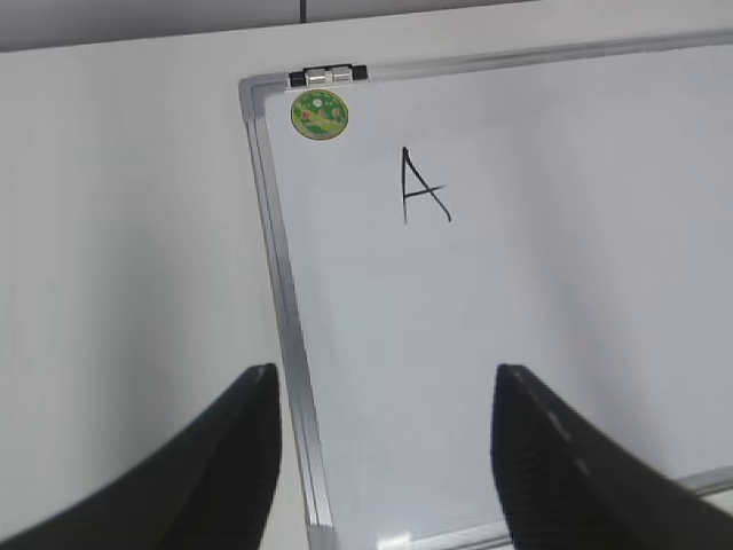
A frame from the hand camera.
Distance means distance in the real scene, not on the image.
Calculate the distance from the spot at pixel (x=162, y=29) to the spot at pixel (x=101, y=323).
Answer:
305 mm
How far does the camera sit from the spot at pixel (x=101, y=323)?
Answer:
459 mm
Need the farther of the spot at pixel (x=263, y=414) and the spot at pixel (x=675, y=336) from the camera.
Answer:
the spot at pixel (x=675, y=336)
